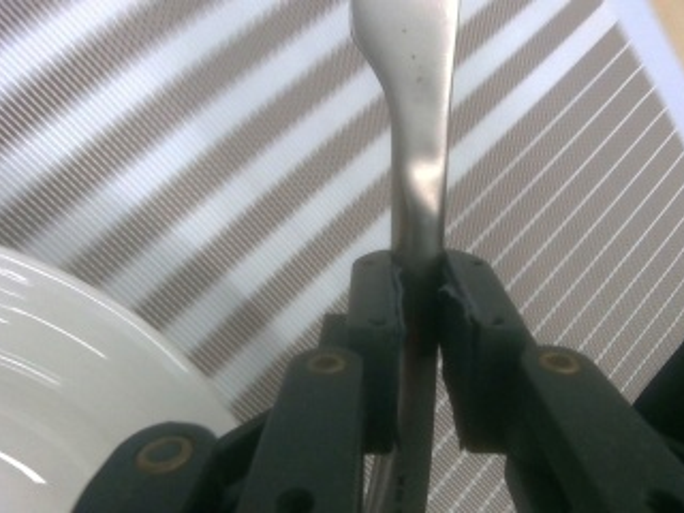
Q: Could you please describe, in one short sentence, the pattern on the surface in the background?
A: It has diagonal stripes in greyish brown and white, some wide and some thin.
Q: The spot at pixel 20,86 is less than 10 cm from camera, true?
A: No.
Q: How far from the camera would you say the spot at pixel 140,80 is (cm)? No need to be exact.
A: 15
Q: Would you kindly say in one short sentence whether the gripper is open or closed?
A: The gripper is closed around the handle of a silver utensil.
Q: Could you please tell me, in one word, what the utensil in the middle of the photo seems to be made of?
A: Metal
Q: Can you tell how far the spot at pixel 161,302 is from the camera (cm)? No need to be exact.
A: 16
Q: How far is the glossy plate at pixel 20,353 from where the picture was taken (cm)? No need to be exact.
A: 13
